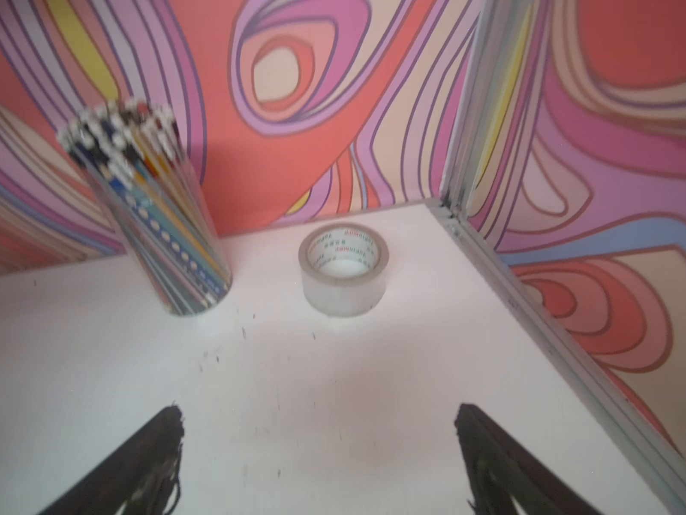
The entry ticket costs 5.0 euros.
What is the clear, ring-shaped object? A roll of tape.
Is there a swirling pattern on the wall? Yes, there is.
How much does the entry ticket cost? The entry ticket costs 5.0 euros.
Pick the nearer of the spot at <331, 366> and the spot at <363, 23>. spot at <331, 366>
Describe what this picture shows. A roll of clear tape and a clear container full of thin sticks stand on a white surface in front of colourful patterned walls, with two dark gripper fingers at the bottom.
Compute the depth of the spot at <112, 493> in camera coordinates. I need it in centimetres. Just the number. 6.1
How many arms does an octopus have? Eight arms.
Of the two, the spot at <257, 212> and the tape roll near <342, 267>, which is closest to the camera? tape roll near <342, 267>
